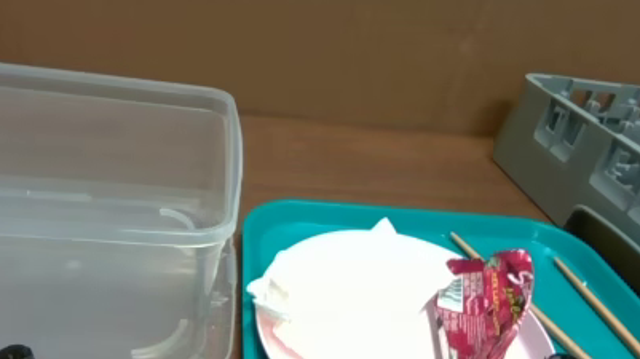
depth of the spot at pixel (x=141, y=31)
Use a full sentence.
Measured from the camera, the spot at pixel (x=141, y=31) is 54.7cm away.
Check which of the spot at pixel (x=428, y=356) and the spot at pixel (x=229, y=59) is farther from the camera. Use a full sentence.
Of the two, the spot at pixel (x=428, y=356) and the spot at pixel (x=229, y=59), the farther is the spot at pixel (x=229, y=59).
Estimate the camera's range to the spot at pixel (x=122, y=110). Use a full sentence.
The z-distance from the camera to the spot at pixel (x=122, y=110) is 36.9cm.
